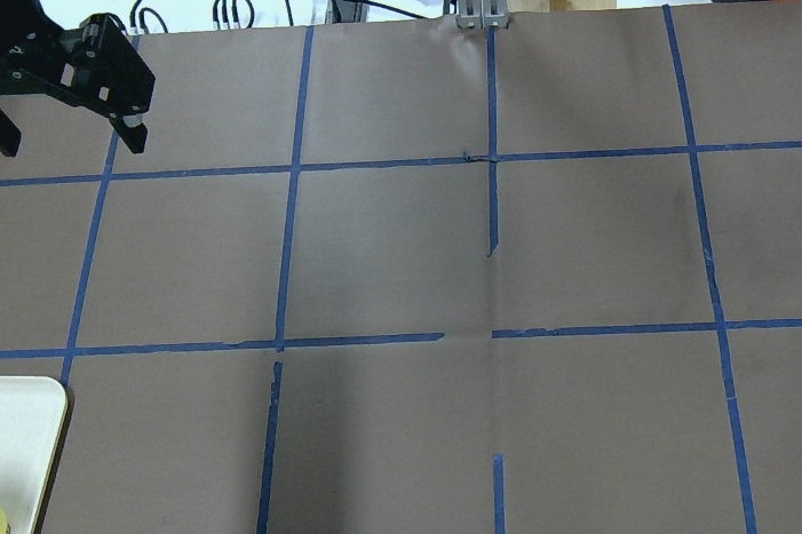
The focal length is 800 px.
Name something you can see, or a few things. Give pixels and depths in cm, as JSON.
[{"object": "black power adapter", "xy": [348, 1], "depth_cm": 117.7}]
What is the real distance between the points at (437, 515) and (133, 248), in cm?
49.3
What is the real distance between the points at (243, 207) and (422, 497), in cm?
43.3
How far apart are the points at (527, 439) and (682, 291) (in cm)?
24.6
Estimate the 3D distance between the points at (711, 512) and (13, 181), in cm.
92.2
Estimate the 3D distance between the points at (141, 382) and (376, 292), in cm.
27.7
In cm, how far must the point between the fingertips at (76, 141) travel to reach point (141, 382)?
37.9
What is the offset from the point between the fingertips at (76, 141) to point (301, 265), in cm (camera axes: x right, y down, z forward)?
7.6, 5.0, 37.5
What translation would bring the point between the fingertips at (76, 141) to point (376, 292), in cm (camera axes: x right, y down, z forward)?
16.7, 8.2, 35.1
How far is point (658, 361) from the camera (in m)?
0.86
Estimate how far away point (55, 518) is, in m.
0.83
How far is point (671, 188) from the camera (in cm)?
94.7
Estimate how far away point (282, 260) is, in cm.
94.2
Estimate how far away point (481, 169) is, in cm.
98.0
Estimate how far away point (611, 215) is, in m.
0.94
